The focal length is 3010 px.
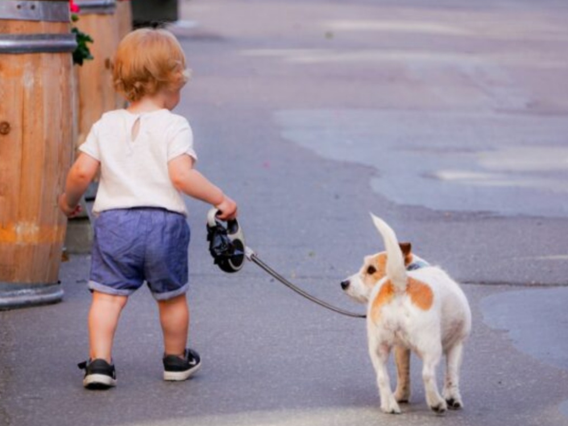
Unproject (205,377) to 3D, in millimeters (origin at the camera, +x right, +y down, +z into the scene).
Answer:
(-297, 623, 11380)

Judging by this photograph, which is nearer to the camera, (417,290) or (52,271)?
(417,290)

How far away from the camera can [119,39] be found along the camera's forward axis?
65.3 ft

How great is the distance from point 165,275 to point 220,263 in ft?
0.71

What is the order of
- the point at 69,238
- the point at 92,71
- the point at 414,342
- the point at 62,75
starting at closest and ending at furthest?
1. the point at 414,342
2. the point at 62,75
3. the point at 69,238
4. the point at 92,71

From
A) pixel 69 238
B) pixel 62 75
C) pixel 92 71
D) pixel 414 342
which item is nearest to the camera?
pixel 414 342

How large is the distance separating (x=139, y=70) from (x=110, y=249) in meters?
0.67

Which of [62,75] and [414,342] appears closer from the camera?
[414,342]

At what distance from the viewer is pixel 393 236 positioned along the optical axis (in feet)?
32.1

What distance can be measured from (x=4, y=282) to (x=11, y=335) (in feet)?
2.74

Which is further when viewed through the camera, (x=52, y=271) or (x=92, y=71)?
(x=92, y=71)

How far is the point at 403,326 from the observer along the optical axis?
9912mm

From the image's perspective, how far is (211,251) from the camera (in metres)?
10.8

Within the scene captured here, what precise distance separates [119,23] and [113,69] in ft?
32.9

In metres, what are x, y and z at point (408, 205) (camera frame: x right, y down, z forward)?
(0.76, -0.05, 18.46)

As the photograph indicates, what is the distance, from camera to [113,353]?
11.9 m

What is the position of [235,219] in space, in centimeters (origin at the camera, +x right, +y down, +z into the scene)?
(-17, 2, 1088)

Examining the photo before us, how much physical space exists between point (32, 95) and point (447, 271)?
10.3 ft

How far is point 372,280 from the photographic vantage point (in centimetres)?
1058

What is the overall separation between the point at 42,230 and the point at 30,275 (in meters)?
0.21

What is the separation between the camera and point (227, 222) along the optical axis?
10932 millimetres

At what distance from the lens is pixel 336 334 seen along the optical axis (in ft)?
41.7

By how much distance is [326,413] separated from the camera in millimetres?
10439
